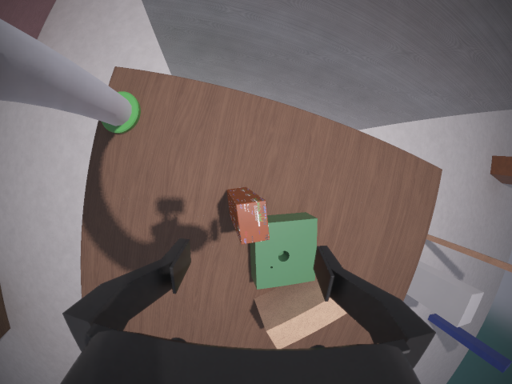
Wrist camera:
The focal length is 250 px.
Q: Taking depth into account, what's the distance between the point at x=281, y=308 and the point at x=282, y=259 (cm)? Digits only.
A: 10.9
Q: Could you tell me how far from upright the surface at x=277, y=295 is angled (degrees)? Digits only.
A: 0
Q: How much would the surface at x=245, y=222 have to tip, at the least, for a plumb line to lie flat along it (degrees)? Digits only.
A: 90
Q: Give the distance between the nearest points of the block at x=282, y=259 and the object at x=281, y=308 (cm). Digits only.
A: 1.1
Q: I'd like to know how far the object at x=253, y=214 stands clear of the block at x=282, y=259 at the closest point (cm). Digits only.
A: 0.7
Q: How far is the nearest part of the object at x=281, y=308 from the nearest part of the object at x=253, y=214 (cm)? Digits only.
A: 20.2
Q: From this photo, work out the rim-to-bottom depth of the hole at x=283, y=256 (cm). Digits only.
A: 3.5
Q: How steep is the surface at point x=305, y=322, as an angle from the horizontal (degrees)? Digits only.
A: 0
